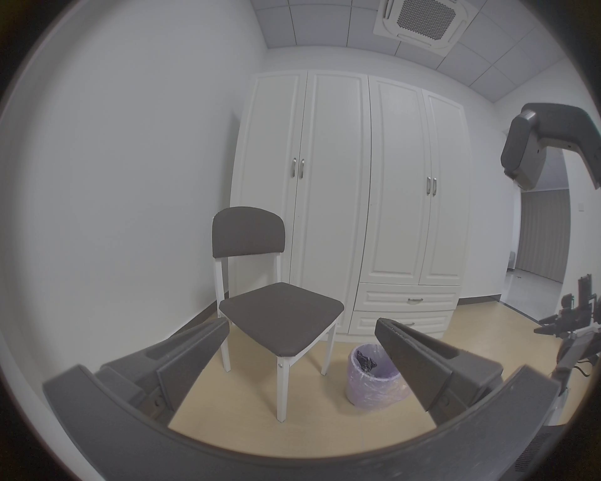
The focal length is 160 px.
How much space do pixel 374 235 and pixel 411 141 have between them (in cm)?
62.0

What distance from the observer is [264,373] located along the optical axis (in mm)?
671

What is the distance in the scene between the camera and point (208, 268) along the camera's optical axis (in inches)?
41.57

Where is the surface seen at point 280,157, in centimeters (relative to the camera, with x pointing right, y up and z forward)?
(-11.0, 46.9, 85.0)

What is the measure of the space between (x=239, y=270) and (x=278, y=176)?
598 mm

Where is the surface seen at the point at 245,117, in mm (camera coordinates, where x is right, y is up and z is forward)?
(-344, 780, 840)

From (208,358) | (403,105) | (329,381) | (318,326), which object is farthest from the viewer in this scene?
(403,105)

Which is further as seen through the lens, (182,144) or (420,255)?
(420,255)

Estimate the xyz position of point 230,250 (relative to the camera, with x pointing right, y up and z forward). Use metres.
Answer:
(-0.267, -0.034, 0.592)

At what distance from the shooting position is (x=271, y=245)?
2.532 ft

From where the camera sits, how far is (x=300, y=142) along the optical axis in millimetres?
828

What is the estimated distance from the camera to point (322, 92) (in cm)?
77.5

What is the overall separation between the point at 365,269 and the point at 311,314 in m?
0.476

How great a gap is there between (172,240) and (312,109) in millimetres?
1082

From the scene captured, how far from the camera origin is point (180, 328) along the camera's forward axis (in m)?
0.765

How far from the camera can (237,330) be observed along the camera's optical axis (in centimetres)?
98.3

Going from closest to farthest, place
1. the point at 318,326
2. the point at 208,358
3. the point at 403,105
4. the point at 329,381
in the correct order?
the point at 208,358
the point at 318,326
the point at 329,381
the point at 403,105

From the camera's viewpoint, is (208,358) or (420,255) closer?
(208,358)

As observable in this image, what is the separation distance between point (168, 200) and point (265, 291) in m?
0.666

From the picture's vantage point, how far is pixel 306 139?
823 mm

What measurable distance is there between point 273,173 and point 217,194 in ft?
1.606

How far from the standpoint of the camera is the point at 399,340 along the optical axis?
0.061 meters

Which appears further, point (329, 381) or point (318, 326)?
point (329, 381)
